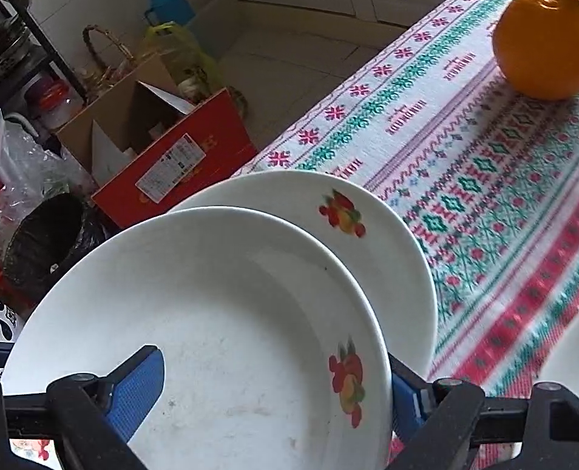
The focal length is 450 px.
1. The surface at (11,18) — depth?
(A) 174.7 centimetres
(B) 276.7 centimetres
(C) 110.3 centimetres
C
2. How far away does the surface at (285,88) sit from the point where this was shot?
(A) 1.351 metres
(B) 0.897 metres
A
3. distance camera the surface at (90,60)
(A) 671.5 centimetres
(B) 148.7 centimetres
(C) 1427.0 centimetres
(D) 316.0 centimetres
B
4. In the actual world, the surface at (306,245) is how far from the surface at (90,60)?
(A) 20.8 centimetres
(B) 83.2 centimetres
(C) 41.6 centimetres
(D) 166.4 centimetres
D
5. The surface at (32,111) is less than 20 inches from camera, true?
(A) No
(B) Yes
A
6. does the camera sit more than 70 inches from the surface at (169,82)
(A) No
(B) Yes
A
